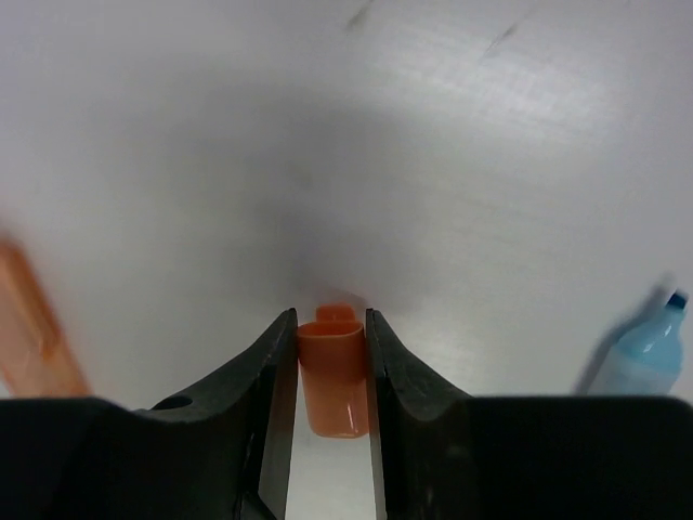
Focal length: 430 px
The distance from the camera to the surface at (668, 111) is 0.13 m.
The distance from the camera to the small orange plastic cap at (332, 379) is 0.14 m.
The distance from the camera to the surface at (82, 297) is 0.16 m.
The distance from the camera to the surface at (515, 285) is 0.15 m.
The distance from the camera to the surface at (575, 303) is 0.16 m.
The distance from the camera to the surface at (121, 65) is 0.13 m.
